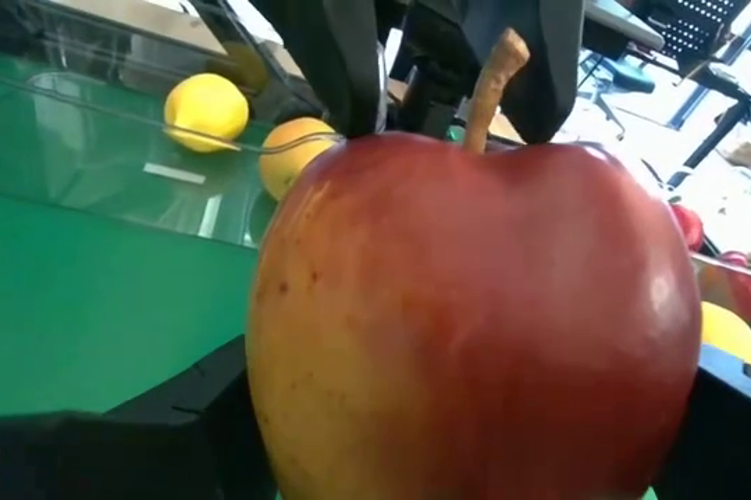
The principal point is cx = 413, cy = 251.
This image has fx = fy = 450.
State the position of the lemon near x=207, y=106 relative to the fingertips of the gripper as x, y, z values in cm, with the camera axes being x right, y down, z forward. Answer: (-16.1, -11.8, 20.1)
